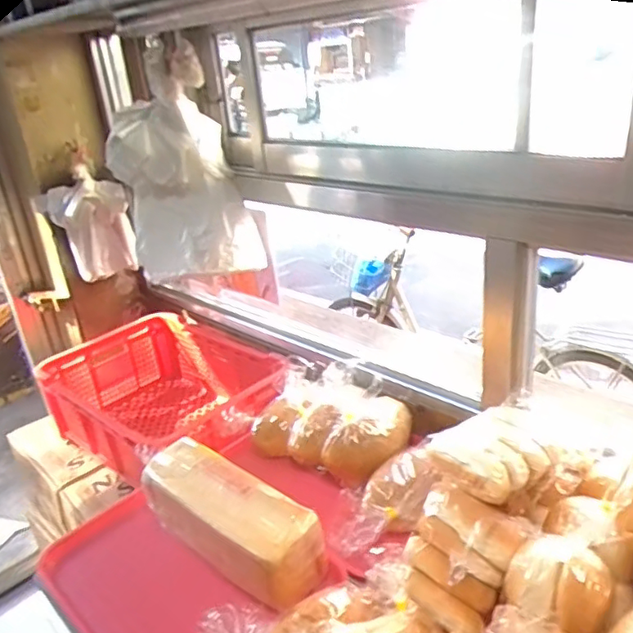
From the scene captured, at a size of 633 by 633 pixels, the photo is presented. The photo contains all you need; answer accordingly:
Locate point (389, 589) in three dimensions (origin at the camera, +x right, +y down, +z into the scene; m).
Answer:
(0.084, 0.315, 0.678)

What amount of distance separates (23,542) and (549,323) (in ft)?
6.610

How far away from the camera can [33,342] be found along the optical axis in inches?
66.53

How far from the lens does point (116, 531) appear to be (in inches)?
36.80

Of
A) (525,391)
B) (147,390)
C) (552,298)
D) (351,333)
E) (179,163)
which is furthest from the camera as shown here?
(552,298)

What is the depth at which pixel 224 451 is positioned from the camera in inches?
43.53

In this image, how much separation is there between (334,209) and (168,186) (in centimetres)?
38.6

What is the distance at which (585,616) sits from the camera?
62.3 centimetres

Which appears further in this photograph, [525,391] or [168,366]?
[168,366]

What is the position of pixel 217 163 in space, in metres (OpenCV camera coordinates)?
(-0.196, -0.303, 1.161)

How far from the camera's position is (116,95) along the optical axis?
4.863 feet

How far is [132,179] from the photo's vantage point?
3.750 feet

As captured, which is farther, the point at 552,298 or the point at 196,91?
the point at 552,298

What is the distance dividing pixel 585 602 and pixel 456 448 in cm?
23.9

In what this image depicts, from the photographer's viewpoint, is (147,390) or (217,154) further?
(147,390)

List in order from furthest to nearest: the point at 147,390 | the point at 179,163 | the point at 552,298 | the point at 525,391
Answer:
the point at 552,298
the point at 147,390
the point at 179,163
the point at 525,391

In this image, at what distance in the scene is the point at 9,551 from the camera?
210.9cm

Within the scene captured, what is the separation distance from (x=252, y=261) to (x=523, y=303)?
1.834 ft

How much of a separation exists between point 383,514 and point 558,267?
136.2 centimetres

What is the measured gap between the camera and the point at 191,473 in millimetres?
894

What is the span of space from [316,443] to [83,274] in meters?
0.847

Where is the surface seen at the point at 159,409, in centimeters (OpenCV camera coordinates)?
(-39.3, 23.3, 147.5)

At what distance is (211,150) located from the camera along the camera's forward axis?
1151 mm
